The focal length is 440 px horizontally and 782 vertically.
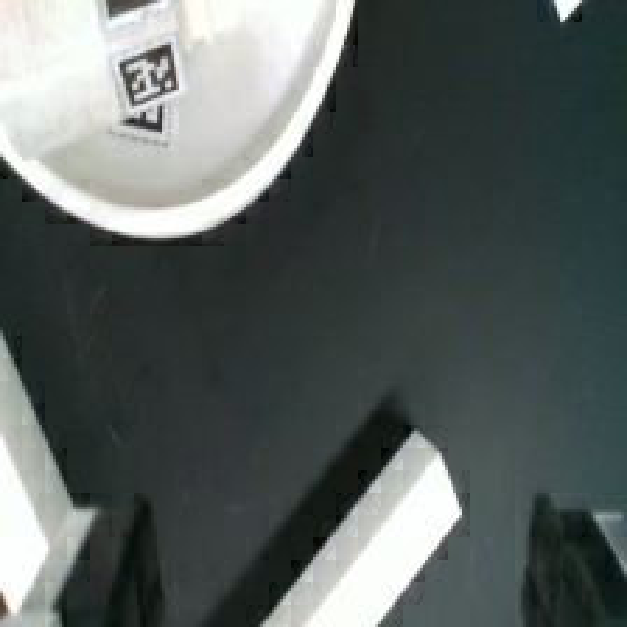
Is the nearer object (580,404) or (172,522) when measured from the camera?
(172,522)

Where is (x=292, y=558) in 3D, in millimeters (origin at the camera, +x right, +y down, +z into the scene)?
(-13, 71, 223)

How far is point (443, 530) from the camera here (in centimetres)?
20.8

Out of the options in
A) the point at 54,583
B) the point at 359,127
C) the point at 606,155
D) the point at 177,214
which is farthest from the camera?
the point at 606,155

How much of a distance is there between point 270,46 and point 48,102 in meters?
0.096

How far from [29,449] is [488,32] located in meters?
0.248

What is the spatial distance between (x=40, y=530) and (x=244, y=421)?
0.287ft

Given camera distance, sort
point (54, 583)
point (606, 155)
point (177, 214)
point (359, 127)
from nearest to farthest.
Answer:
point (54, 583)
point (177, 214)
point (359, 127)
point (606, 155)

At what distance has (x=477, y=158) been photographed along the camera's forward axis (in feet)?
0.780

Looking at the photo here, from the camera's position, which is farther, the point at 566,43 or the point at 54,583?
the point at 566,43

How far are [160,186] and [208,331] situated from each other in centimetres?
4.4

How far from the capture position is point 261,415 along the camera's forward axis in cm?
21.8

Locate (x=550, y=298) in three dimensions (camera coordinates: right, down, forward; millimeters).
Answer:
(130, -3, 248)

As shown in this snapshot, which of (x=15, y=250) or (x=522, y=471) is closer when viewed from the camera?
(x=15, y=250)

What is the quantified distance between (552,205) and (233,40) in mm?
179

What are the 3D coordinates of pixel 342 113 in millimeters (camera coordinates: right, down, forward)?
(13, -55, 223)

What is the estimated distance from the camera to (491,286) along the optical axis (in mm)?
241

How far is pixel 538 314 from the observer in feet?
0.811

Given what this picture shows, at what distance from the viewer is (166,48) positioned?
6.76 inches

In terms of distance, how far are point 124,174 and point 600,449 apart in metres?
0.270

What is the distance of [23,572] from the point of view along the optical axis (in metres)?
0.179

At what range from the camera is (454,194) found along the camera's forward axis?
236 millimetres

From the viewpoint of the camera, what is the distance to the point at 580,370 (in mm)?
253
